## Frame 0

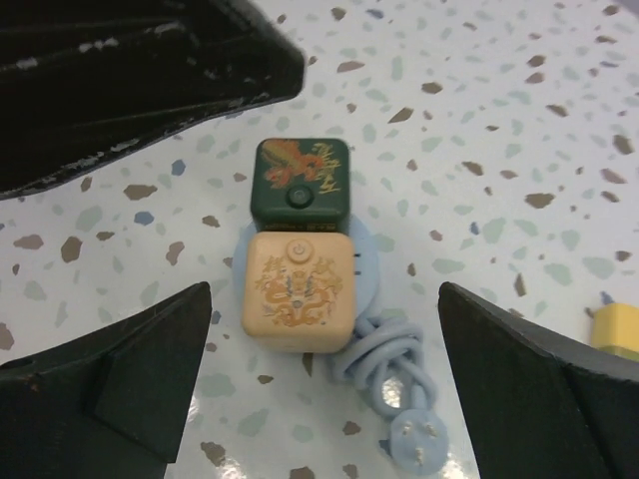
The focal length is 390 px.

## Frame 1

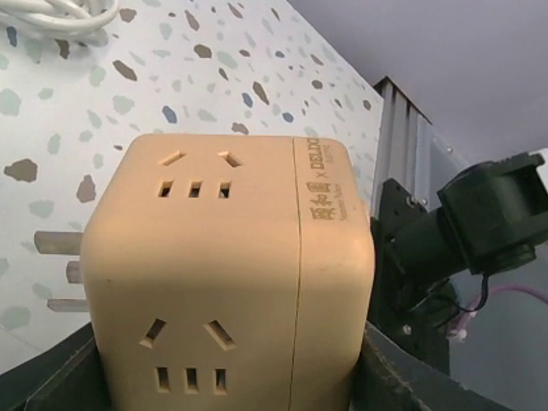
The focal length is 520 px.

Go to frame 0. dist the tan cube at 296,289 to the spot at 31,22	0.146 m
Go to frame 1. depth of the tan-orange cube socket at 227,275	0.096 m
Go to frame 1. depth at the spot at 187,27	0.467 m
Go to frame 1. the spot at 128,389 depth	0.112 m
